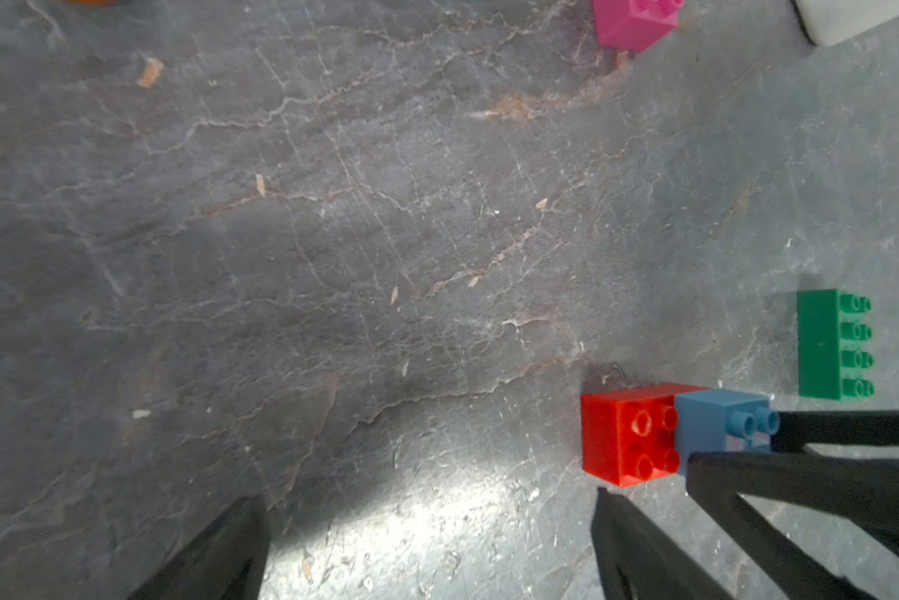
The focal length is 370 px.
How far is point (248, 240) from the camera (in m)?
0.114
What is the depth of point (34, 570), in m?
0.091
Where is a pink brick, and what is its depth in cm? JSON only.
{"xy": [635, 13], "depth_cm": 16.3}
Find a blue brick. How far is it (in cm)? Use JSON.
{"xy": [727, 420], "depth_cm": 14.1}
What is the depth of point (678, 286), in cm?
19.2
